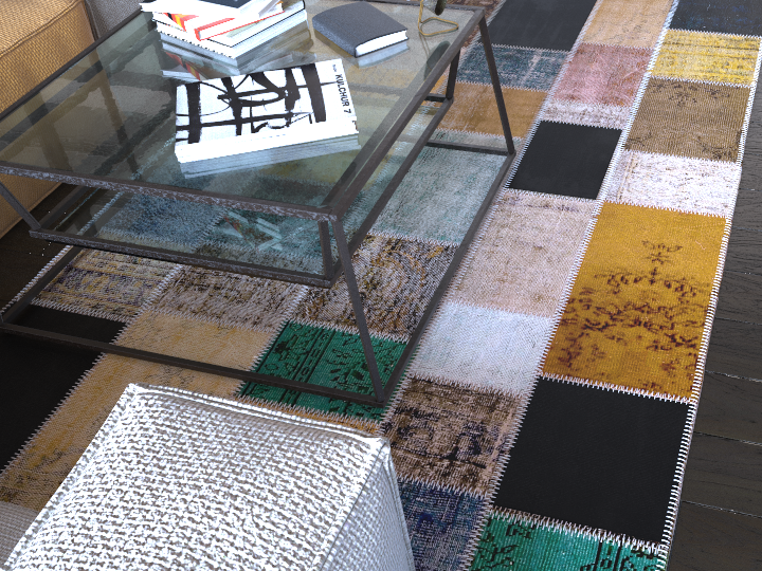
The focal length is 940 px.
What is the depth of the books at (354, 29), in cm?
191.8
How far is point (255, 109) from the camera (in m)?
1.66
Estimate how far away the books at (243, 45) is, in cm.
198.3
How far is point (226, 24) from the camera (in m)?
1.93
